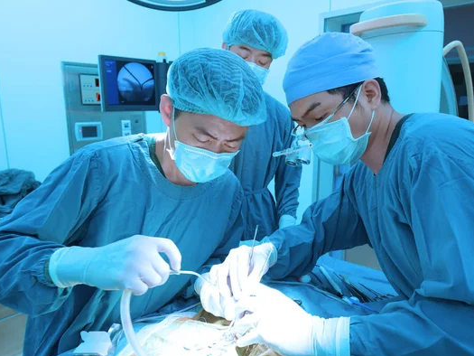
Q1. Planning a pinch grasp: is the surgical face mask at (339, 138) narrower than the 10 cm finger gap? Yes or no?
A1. No

